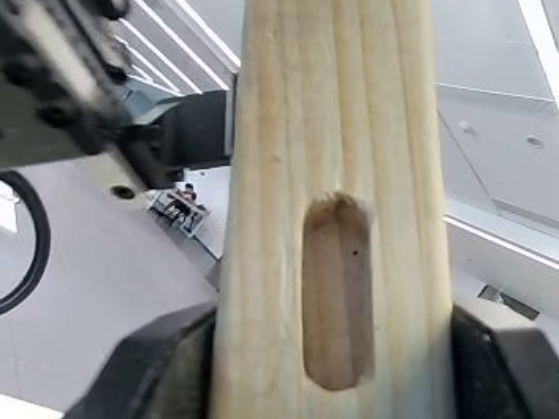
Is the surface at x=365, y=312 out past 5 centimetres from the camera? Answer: Yes.
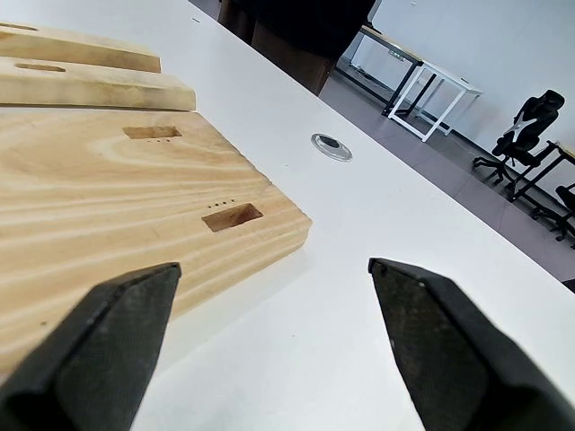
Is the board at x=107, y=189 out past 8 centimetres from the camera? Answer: Yes.
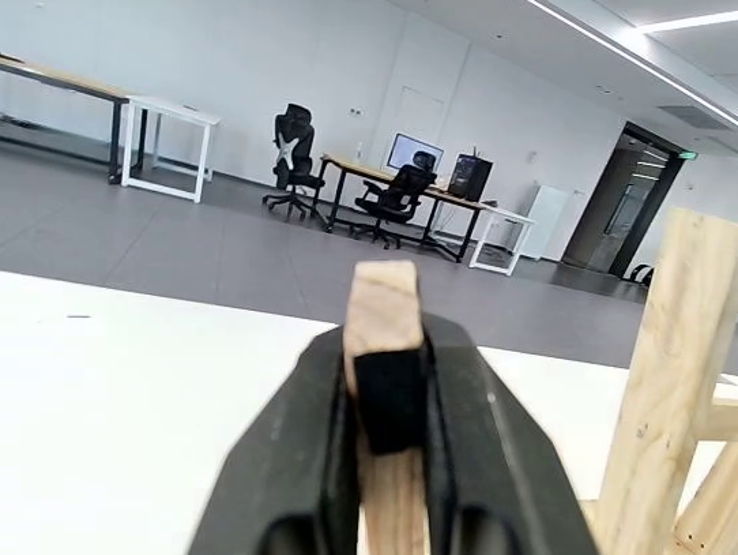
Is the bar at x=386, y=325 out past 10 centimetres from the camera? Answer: No.
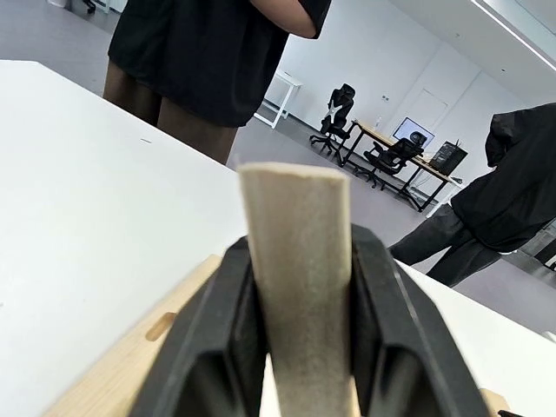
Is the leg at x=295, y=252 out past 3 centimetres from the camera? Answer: Yes.
